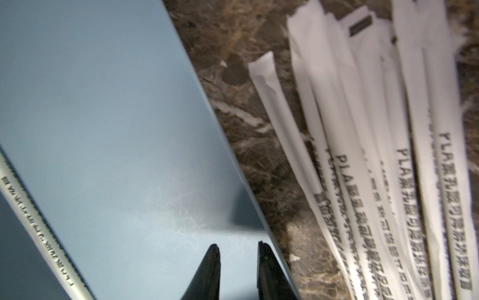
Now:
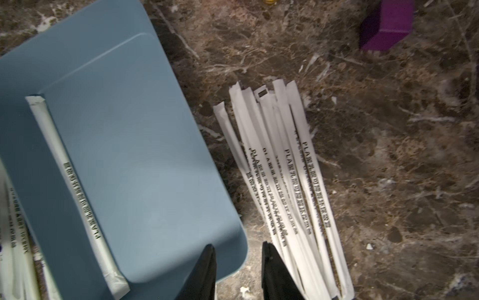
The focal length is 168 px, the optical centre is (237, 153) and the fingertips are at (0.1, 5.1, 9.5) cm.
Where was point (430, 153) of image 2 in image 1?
out of view
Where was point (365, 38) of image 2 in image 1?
out of view
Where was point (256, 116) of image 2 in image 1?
[347, 80]
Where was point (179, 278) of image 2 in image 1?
out of view
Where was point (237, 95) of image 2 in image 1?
[313, 31]
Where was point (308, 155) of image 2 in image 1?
[450, 160]
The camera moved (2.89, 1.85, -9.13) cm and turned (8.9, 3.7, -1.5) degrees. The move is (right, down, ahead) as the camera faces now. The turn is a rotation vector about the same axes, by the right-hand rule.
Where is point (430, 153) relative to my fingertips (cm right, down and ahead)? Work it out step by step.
Match in image 1: out of view, so can't triangulate
Estimated depth ≈ 18.4 cm
Right of the camera ≈ 21.3 cm
Down from the camera ≈ -0.1 cm
Offset = (right, down, depth) - fingertips = (21.3, -0.1, 18.4) - (0.1, 5.1, 9.5) = (21.2, -5.2, 8.9) cm
Between the fingers? no
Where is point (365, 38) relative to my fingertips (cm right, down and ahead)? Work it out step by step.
Match in image 1: out of view, so can't triangulate
Estimated depth ≈ 17.8 cm
Right of the camera ≈ 13.7 cm
Down from the camera ≈ -11.5 cm
Offset = (right, down, depth) - fingertips = (13.7, -11.5, 17.8) - (0.1, 5.1, 9.5) = (13.6, -16.6, 8.3) cm
Between the fingers? no
